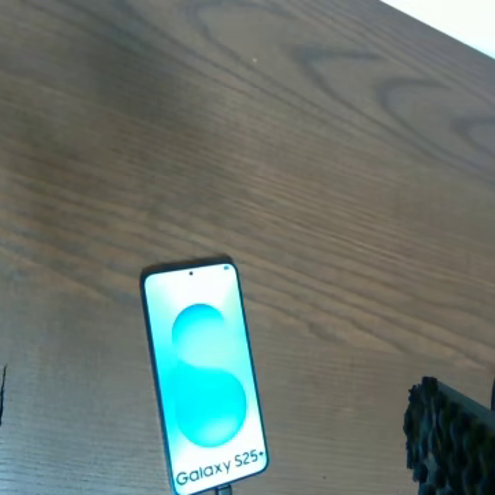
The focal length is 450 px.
[INFO] fingertip-to-phone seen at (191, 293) lateral offset: Left 0.8 centimeters.
[INFO] the phone along-axis offset from the jaw tips: 20.7 centimeters.
